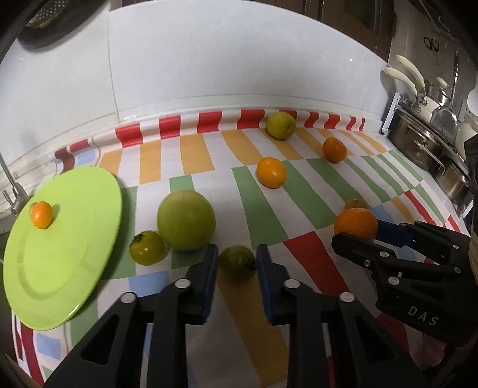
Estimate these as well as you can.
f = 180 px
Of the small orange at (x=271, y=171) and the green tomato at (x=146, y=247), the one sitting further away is the small orange.
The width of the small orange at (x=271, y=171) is 0.04 m.
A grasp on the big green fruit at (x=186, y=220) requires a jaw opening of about 0.04 m.
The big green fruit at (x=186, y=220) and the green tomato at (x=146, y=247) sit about 0.04 m from each other.
